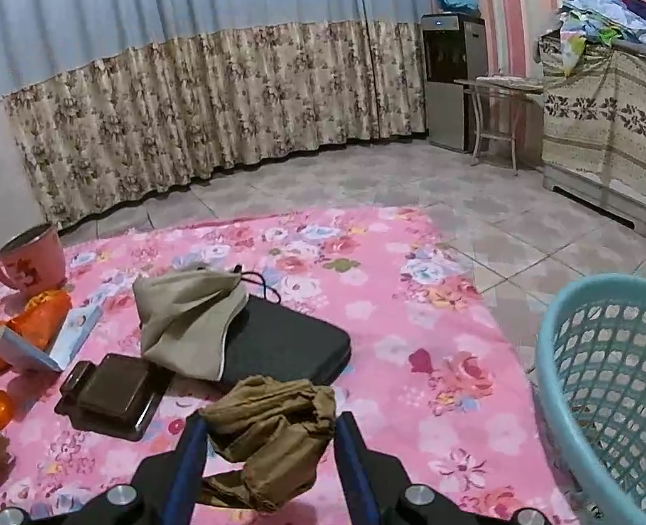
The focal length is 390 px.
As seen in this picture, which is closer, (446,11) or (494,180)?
(494,180)

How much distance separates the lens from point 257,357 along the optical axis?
231mm

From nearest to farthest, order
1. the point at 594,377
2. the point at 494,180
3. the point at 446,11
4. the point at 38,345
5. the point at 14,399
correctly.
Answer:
the point at 14,399 < the point at 38,345 < the point at 594,377 < the point at 494,180 < the point at 446,11

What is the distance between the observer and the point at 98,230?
6.286 ft

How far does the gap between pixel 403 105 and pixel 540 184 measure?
48.04 inches

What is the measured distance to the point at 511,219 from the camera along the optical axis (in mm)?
1568

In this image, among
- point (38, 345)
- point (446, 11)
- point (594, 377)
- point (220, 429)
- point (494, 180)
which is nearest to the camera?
point (220, 429)

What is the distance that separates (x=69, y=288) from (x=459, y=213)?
5.112 feet

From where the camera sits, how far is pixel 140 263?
0.39 meters

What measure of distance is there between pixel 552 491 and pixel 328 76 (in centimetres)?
270.6

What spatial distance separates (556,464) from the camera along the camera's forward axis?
0.16 metres

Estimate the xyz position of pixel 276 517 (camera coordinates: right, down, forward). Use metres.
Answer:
(-0.018, 0.115, 0.148)

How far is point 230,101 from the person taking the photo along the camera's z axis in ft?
7.32

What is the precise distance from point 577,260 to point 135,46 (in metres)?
2.39

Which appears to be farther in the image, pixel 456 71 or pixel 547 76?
pixel 456 71

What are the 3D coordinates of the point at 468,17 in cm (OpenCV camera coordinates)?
(105.9, -172.9, 216.3)

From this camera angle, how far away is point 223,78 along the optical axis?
84.55 inches

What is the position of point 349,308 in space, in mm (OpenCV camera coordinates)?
(20, 34, 290)

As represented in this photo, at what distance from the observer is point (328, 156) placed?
2.59 meters

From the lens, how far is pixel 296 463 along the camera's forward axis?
0.346 feet

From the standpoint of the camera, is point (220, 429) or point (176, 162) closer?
point (220, 429)

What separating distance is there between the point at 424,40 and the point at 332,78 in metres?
0.80

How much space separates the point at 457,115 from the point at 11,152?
8.831 ft
